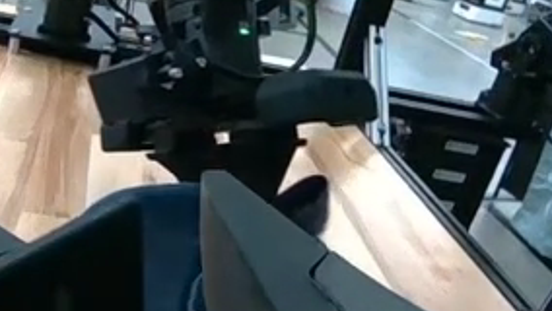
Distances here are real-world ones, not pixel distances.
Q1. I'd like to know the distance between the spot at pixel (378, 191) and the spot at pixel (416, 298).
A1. About 170 mm

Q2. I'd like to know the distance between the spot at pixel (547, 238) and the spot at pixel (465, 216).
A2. About 2137 mm

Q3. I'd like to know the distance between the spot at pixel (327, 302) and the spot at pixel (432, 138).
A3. About 868 mm

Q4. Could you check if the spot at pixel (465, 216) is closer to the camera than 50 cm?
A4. Nope

